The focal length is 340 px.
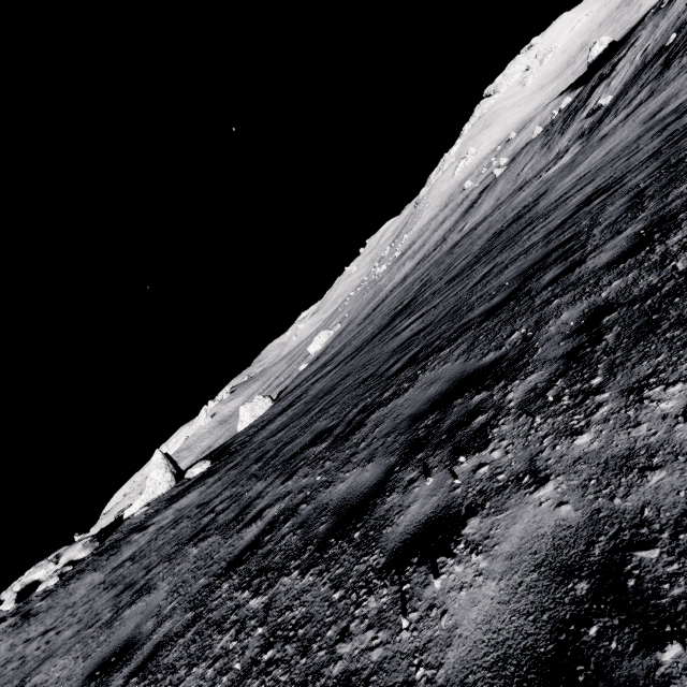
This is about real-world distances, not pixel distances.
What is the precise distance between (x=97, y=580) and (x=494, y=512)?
577 inches

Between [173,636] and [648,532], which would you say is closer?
[648,532]

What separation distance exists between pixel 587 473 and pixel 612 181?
993 centimetres

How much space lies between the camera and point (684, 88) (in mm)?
12445

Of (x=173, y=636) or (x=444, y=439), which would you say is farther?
(x=173, y=636)

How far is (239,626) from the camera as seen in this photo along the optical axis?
116 inches

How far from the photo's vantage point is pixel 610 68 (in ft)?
93.6

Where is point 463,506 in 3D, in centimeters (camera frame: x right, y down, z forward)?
(76, 104, 219)

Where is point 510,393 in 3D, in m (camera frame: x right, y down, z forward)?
(1.43, 0.43, 2.94)

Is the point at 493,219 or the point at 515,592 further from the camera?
the point at 493,219

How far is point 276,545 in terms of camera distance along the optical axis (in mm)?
3867

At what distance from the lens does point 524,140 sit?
71.6 metres

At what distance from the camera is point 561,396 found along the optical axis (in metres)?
2.39

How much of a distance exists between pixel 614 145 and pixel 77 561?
28515 millimetres

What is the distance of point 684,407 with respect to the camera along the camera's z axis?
5.42ft

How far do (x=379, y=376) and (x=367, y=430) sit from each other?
9.92 feet

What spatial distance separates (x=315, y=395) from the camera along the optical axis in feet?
49.6

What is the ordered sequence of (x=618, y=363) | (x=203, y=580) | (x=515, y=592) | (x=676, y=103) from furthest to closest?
(x=676, y=103), (x=203, y=580), (x=618, y=363), (x=515, y=592)

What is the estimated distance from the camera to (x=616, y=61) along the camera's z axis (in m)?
28.1

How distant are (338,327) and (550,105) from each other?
2628 inches

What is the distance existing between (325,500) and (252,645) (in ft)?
4.94

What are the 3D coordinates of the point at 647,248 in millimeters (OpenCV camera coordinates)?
(3004, -938, 3391)

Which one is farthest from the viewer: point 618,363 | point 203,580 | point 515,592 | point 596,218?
point 596,218
